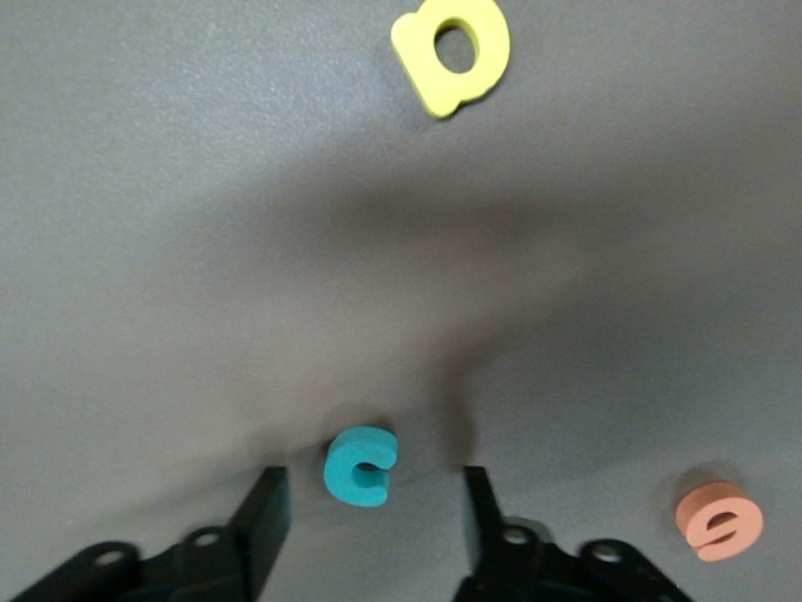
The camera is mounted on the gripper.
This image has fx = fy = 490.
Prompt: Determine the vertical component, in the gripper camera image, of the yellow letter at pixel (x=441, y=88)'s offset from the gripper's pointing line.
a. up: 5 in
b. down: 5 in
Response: a. up: 5 in

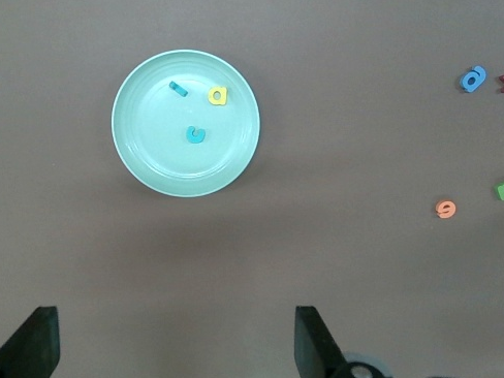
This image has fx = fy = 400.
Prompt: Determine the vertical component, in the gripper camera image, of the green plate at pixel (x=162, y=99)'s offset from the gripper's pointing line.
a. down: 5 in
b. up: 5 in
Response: b. up: 5 in

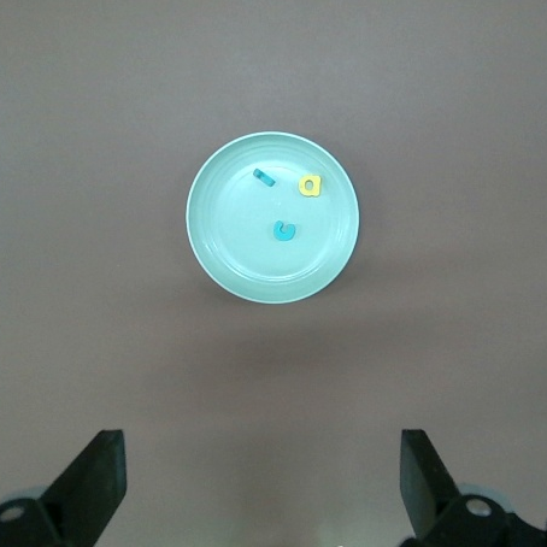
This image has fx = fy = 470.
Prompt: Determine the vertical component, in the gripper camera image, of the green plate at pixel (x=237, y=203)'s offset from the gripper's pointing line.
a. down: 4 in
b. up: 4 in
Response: b. up: 4 in

